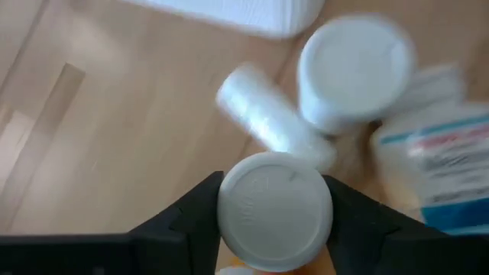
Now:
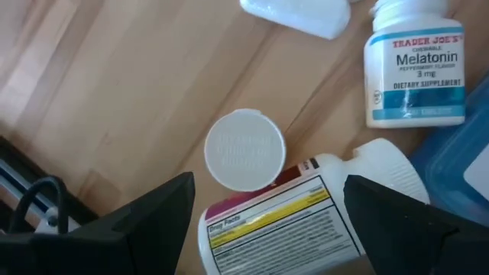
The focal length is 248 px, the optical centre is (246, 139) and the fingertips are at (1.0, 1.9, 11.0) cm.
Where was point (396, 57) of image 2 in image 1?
[424, 161]
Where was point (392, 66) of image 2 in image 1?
[422, 172]
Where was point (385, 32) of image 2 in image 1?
[404, 129]
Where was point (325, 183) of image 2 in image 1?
out of view
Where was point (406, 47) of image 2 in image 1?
[436, 147]
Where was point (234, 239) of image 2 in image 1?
out of view
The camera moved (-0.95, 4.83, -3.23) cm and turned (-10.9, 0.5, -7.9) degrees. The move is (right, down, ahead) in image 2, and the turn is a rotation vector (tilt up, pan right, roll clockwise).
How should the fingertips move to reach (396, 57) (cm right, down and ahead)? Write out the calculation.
In image 1: (424, 161)
Lens distortion: small
With the camera's turn undone = (424, 161) rotated by (10.9, -0.5, 7.9) degrees = (418, 138)
Disparity in y = 138 - 57 = 81 px
Pixels from centre = 138 - 139 = -1 px
Depth = (focal length * move down - pixels from centre * move ahead) / disparity = (248 * 4.83 - (-1) * (-3.23)) / 81 = (1197.84 - 3.23) / 81 = 1194.61 / 81 = 14.7 cm
Right of the camera = (x - centre x) * depth / focal length = (396 - 246) * 14.7 / 248 = 8.9 cm
Down from the camera = (y - centre y) * depth / focal length = (57 - 139) * 14.7 / 248 = -4.9 cm
From the fingertips = (right, down, depth) - fingertips = (8.9, -4.9, 14.7) - (1.0, 1.9, 11.0) = (7.9, -6.8, 3.7) cm
Between the fingers? no
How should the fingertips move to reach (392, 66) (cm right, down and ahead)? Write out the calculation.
In image 1: (422, 172)
Lens distortion: small
With the camera's turn undone = (422, 172) rotated by (10.9, -0.5, 7.9) degrees = (413, 148)
Disparity in y = 148 - 66 = 82 px
Pixels from centre = 148 - 139 = 9 px
Depth = (focal length * move down - pixels from centre * move ahead) / disparity = (248 * 4.83 - 9 * (-3.23)) / 82 = (1197.84 - (-29.07)) / 82 = 1226.91 / 82 = 15.0 cm
Right of the camera = (x - centre x) * depth / focal length = (392 - 246) * 15.0 / 248 = 8.8 cm
Down from the camera = (y - centre y) * depth / focal length = (66 - 139) * 15.0 / 248 = -4.4 cm
From the fingertips = (right, down, depth) - fingertips = (8.8, -4.4, 15.0) - (1.0, 1.9, 11.0) = (7.8, -6.3, 4.0) cm
Between the fingers? no
